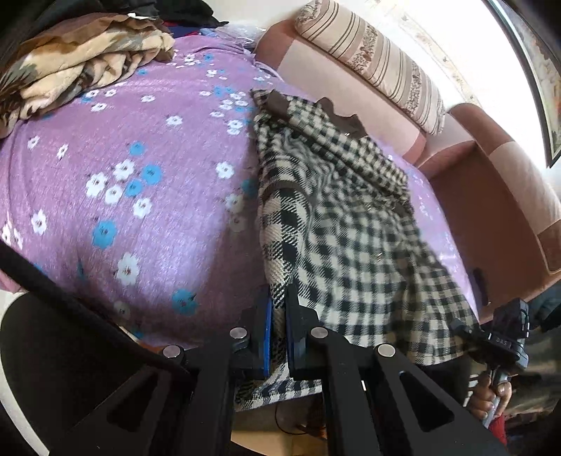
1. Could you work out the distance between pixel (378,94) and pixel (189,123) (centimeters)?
Looks like 71.0 centimetres.
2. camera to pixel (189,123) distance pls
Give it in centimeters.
About 25.8 centimetres.
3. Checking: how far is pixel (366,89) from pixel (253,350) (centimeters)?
Estimated: 84.4 centimetres.
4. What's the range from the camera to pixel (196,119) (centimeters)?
Roughly 26.9 centimetres from the viewpoint.
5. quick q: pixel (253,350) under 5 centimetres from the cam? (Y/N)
N
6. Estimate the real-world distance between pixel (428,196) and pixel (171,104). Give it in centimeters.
About 85.5 centimetres apart.
